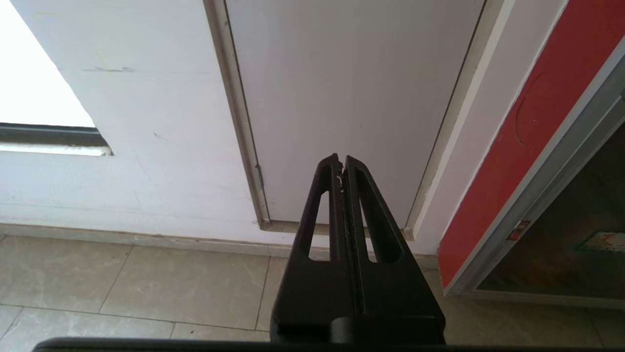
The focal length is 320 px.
the spot at [465, 188] z distance from camera:
36.8 inches.
closer to camera (the spot at [73, 320] vs the spot at [104, 119]):
The spot at [104, 119].
the spot at [29, 139] depth (from camera):
40.5 inches.
depth order the spot at [297, 73] vs the spot at [140, 303] - farther:
The spot at [140, 303].
viewer distance to the spot at [568, 334]:
42.9 inches.
